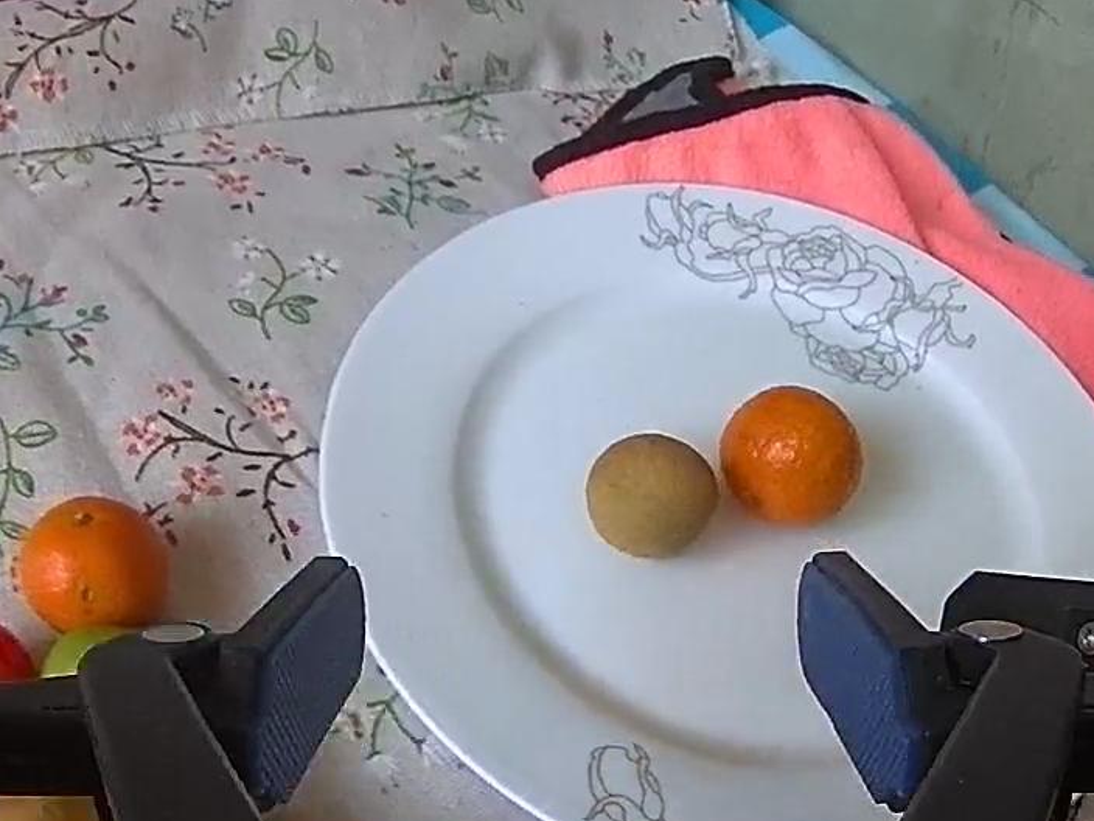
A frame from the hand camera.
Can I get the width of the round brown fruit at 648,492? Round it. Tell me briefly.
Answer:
Around 3 cm across.
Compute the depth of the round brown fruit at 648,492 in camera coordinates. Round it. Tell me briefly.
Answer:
That's 25 cm.
